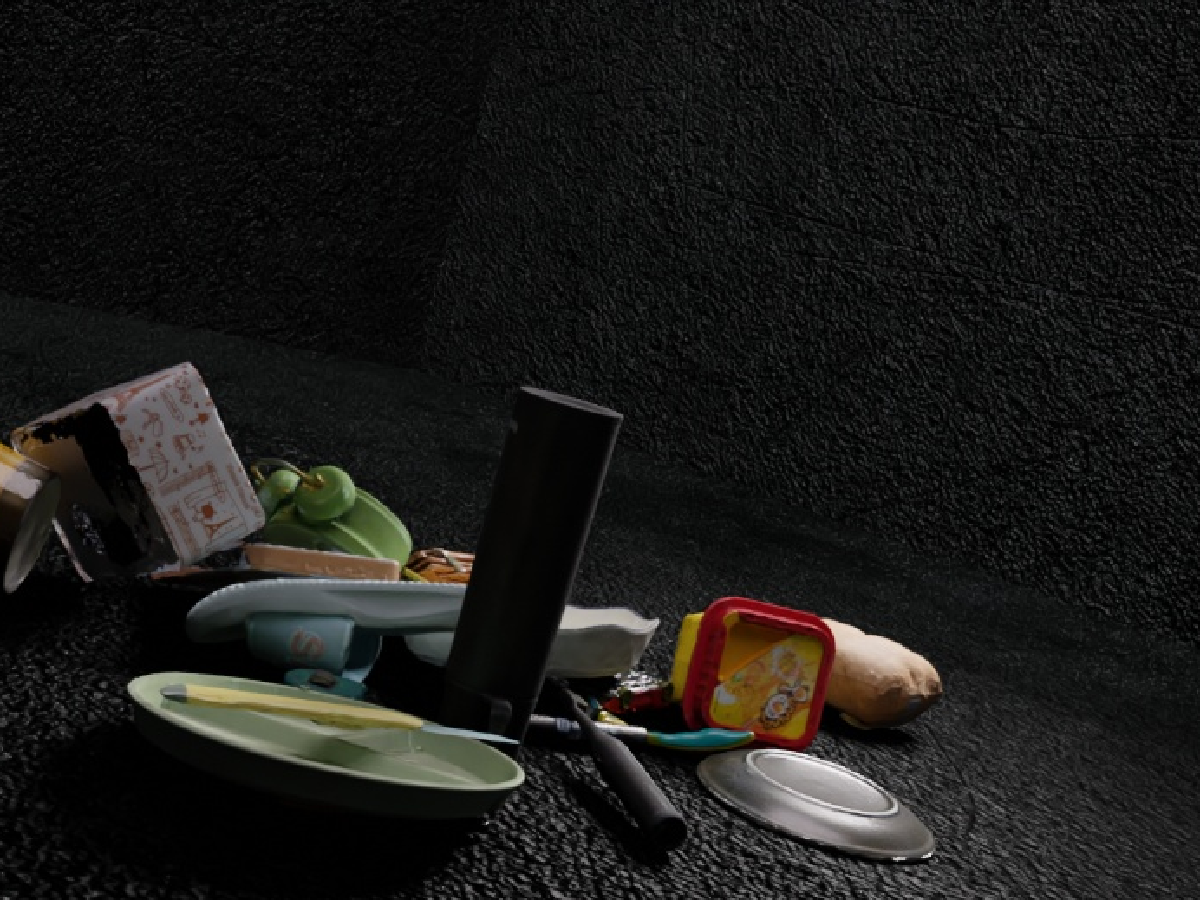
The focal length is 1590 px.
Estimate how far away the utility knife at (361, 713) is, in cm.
89.1
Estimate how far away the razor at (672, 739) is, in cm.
119.3
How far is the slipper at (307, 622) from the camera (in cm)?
111.6
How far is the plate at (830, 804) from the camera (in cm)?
114.8
